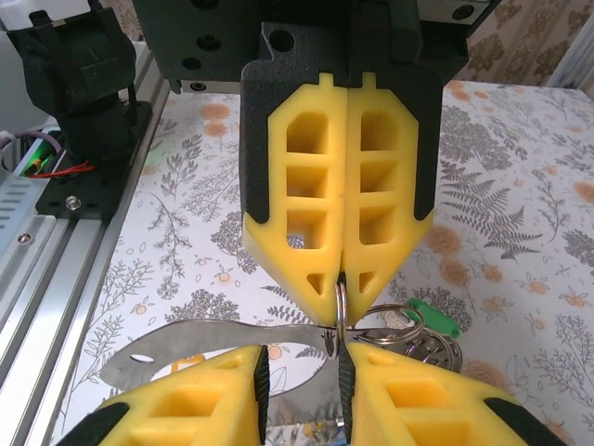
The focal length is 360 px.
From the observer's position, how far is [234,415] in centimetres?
6.0

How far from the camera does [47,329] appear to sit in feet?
0.909

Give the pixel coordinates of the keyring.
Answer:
[341, 299]

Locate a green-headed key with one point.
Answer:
[432, 321]

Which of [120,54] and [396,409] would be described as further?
[120,54]

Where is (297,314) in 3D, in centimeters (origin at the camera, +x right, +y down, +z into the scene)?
(-0.2, 7.7, 30.5)

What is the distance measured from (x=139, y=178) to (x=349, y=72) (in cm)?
35.5

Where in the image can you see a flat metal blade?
(213, 348)

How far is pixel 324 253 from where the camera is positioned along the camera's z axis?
9.4 cm

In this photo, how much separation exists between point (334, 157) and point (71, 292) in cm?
29.7

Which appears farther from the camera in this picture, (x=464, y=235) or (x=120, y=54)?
(x=464, y=235)

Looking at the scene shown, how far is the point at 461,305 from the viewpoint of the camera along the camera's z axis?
0.327 metres

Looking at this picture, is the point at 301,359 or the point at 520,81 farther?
the point at 520,81

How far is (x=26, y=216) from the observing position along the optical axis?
0.344 metres

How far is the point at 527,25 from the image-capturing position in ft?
2.104

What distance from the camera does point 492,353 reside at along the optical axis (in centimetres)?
29.9

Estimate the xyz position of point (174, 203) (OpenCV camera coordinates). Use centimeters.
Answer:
(-13.0, -1.9, 37.3)

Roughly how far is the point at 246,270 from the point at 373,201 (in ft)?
0.813

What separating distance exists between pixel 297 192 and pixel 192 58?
0.178 feet

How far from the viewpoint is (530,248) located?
0.381 metres
